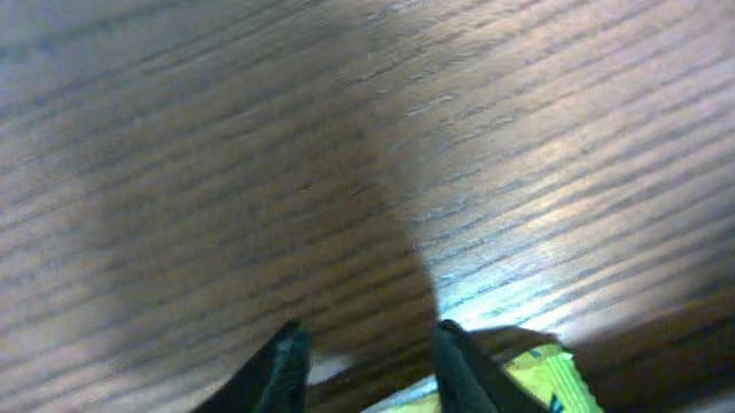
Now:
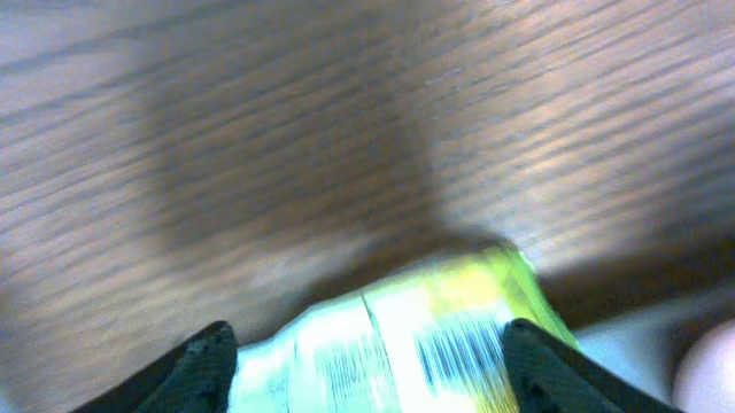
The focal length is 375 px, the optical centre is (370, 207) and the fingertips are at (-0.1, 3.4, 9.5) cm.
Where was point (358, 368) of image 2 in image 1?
out of view
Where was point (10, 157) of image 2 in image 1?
out of view
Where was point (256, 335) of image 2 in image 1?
out of view
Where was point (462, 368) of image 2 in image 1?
out of view
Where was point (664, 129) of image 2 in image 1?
[702, 165]
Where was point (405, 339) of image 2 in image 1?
out of view
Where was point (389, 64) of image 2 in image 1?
[359, 92]
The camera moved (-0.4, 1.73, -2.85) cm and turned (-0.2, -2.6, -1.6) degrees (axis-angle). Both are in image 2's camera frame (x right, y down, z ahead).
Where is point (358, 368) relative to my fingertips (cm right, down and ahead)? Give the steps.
In image 1: out of view, so can't triangulate
Depth ~ 10.4 cm
Right of the camera = (x - centre x) * depth / focal length = (358 - 370) * 10.4 / 375 = -0.3 cm
Down from the camera = (y - centre y) * depth / focal length = (368 - 207) * 10.4 / 375 = 4.5 cm
From the fingertips = (right, down, depth) - fingertips = (-0.3, 4.5, 10.4) - (-0.1, 3.4, 9.5) = (-0.2, 1.1, 0.9) cm
Would closing now pinch that exact spot? maybe
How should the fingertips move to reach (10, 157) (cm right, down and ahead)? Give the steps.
In image 1: out of view, so can't triangulate
Depth ~ 12.1 cm
Right of the camera ~ -11.8 cm
Down from the camera ~ -1.6 cm
From the fingertips = (right, down, depth) - fingertips = (-11.8, -1.6, 12.1) - (-0.1, 3.4, 9.5) = (-11.7, -5.0, 2.6) cm
Would closing now pinch that exact spot? no
